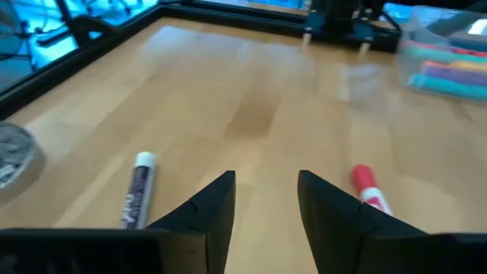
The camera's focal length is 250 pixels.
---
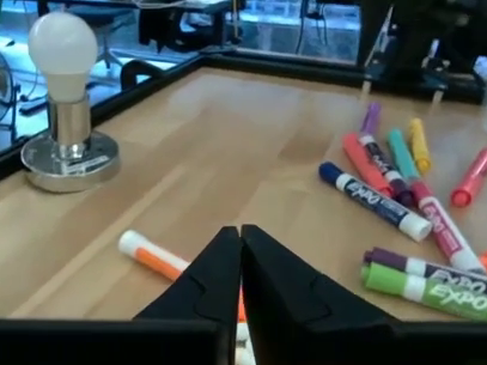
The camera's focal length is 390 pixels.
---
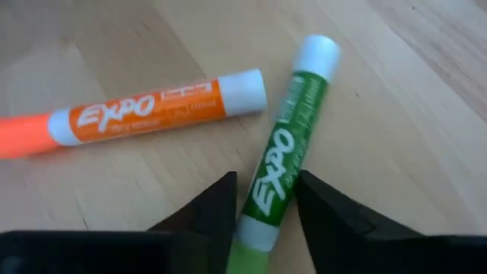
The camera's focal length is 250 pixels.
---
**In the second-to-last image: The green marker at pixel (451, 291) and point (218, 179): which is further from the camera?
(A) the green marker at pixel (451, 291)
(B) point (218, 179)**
B

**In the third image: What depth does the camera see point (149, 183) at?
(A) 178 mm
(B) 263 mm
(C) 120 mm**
C

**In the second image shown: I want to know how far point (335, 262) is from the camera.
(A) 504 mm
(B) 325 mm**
B

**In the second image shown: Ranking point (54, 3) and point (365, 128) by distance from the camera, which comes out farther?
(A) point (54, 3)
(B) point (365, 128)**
A

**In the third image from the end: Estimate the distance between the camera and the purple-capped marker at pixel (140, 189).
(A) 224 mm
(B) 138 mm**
A

